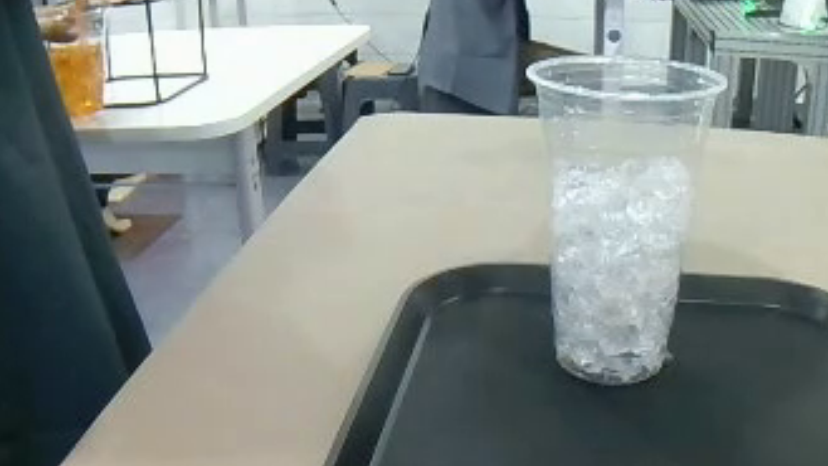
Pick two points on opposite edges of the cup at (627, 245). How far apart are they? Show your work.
True size ≈ 16.0 cm
Edges: (627, 59), (627, 384)
Size in pixels = 384 - 59 = 325 px
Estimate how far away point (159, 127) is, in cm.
84.5
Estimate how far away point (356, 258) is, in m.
0.581
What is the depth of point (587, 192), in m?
0.398
